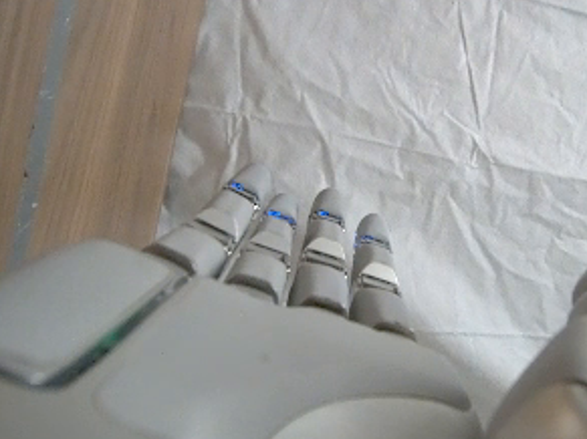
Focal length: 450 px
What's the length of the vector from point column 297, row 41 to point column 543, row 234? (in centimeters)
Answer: Around 38.7 centimeters
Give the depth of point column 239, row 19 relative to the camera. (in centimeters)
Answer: Around 52.9 centimeters
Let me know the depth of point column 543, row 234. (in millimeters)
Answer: Around 539 millimeters
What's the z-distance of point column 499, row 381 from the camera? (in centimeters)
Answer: Around 54.8 centimeters
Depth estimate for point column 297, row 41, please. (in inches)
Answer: Around 20.7 inches
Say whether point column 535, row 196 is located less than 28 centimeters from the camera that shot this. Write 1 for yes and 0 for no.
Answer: 0
